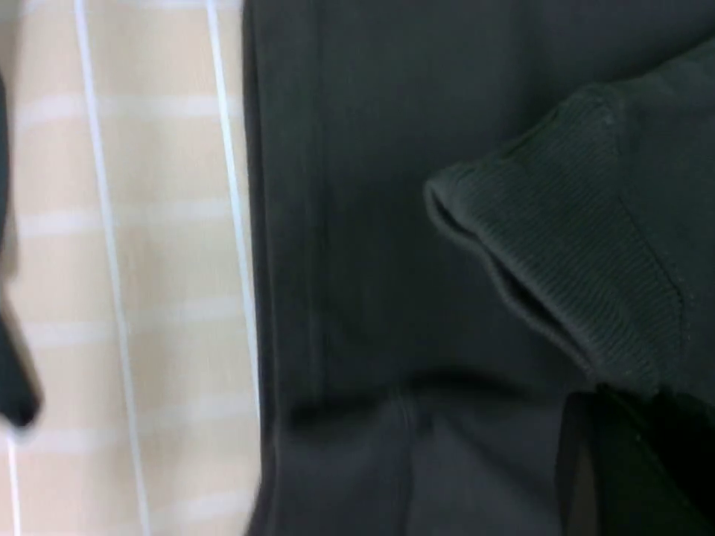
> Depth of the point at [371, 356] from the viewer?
0.253 meters
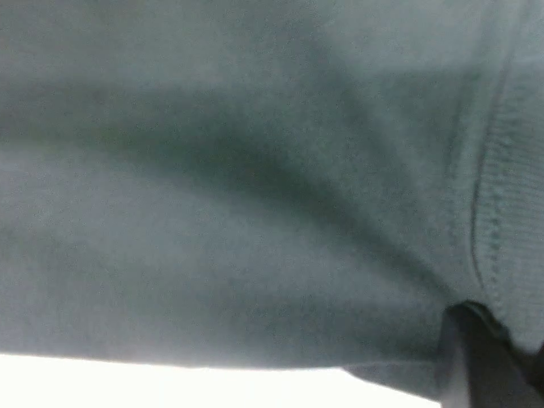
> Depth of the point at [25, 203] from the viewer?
0.167 meters
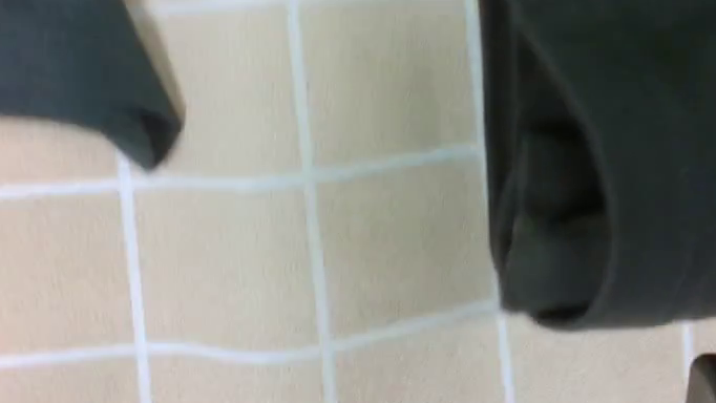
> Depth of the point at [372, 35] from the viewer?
0.206 meters
